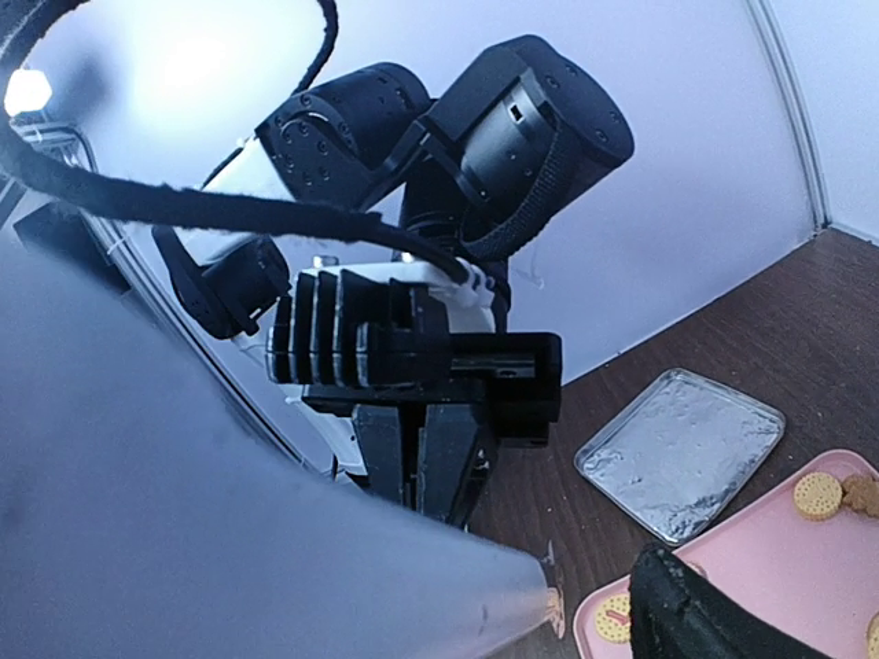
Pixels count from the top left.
**If the two vertical halves of the frame changed places, would the silver tray at 688,442 be found to the right of the centre line?**
no

**Between saying the pink tray at 804,575 is on the photo's right and saying it is on the photo's left, which is accurate, the first or the second?**
the first

**Left or right: which direction should I push the silver tray at 688,442 to close its gap with the photo's centre line?**
left

